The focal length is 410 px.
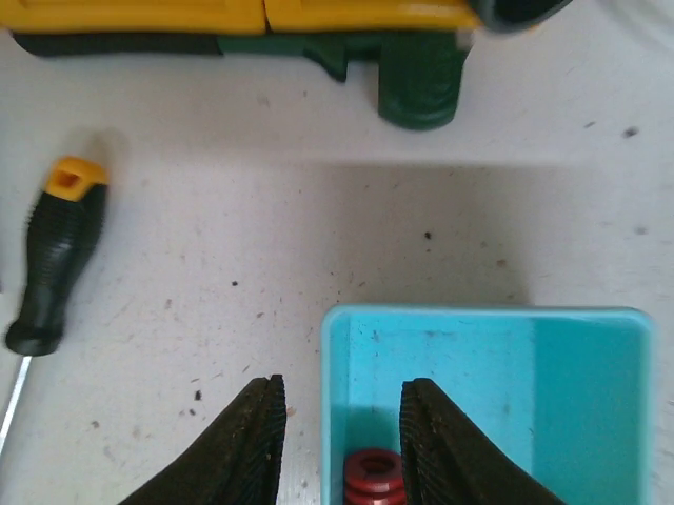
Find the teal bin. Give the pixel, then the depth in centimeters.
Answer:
(474, 379), 20.0 centimeters

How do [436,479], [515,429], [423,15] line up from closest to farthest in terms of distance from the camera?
1. [436,479]
2. [423,15]
3. [515,429]

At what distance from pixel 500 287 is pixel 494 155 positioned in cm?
6.6

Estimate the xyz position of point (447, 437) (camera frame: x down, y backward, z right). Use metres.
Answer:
(0.028, -0.063, 0.016)

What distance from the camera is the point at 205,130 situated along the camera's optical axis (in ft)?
0.680

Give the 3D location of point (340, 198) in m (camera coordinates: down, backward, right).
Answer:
(-0.030, -0.206, -0.002)

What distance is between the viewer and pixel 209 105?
207mm

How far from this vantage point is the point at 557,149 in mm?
202

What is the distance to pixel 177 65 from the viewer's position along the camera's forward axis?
207 millimetres

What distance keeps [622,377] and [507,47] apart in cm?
15.9

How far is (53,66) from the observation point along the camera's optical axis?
0.209 meters

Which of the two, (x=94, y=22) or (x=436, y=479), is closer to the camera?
(x=436, y=479)

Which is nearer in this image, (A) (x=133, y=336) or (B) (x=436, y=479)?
(B) (x=436, y=479)

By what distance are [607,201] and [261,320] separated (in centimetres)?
18.2

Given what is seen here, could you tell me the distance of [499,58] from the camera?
0.203 meters

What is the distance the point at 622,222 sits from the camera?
7.93 inches

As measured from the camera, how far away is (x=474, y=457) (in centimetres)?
5.8

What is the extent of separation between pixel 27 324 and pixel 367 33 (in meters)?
0.207
